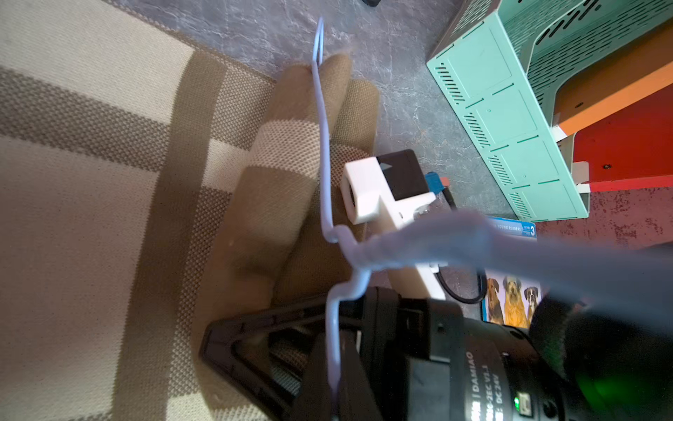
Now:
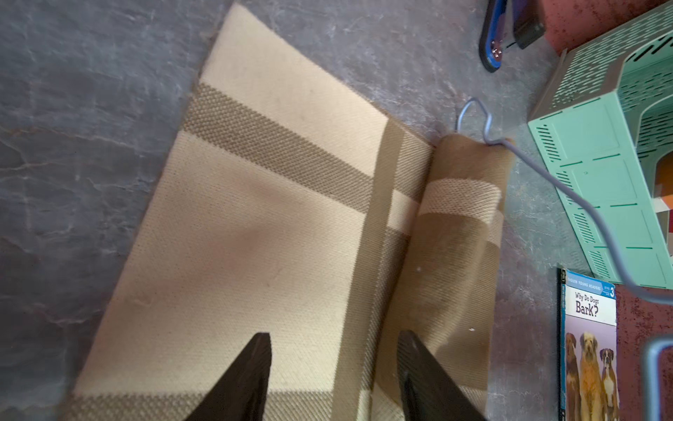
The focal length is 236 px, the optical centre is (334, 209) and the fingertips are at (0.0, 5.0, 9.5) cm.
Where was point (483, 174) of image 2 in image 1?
[308, 112]
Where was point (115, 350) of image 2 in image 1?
out of view
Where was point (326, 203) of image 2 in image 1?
[73, 161]
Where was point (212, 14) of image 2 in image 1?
out of view
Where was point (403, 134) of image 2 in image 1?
[225, 69]
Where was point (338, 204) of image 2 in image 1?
[101, 161]
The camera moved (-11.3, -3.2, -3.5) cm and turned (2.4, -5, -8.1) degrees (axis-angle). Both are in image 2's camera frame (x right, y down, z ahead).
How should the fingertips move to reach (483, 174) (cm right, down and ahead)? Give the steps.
Same point in image 1: (308, 112)
Lens distortion: small
With the camera's turn undone = (308, 112) rotated by (-2.4, 5, 8.1) degrees = (342, 122)
Parallax in x = 342 − 483 = -141 px
Pixels from centre = 342 − 334 = 8 px
Depth = (focal length × move right − pixels from centre × move ahead) ÷ parallax = (236 × (-11.3) − 8 × (-3.5)) ÷ (-141) = (-2666.8 − (-28)) ÷ (-141) = -2638.8 ÷ (-141) = 18.7 cm
Right of the camera ≈ 11.9 cm
Down from the camera ≈ -2.5 cm
From the fingertips = (right, down, depth) − fingertips = (11.9, -2.5, 18.7) − (0.0, 5.0, 9.5) = (11.9, -7.5, 9.2) cm
If I closed now, would that point be between the fingertips? no
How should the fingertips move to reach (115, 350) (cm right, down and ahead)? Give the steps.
Same point in image 1: out of view, so can't triangulate
Estimated depth ≈ 10.8 cm
Right of the camera ≈ -10.1 cm
Down from the camera ≈ 6.1 cm
From the fingertips = (right, down, depth) − fingertips = (-10.1, 6.1, 10.8) − (0.0, 5.0, 9.5) = (-10.1, 1.1, 1.3) cm
If I closed now, would that point be between the fingertips? no
